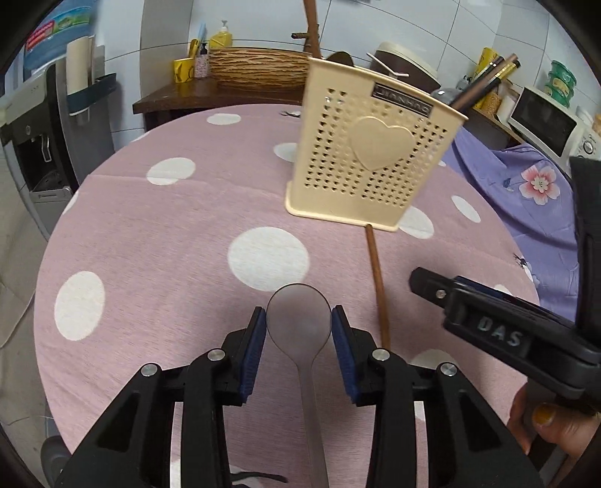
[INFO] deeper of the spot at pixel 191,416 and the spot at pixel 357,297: spot at pixel 357,297
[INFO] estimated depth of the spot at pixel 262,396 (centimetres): 13
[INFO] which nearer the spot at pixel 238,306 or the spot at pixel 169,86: spot at pixel 238,306
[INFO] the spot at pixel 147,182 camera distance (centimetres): 24
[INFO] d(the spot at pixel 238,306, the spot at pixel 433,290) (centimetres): 14
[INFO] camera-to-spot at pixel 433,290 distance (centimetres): 13
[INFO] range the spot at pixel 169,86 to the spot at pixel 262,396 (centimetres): 98
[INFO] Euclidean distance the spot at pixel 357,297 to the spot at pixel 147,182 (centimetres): 28
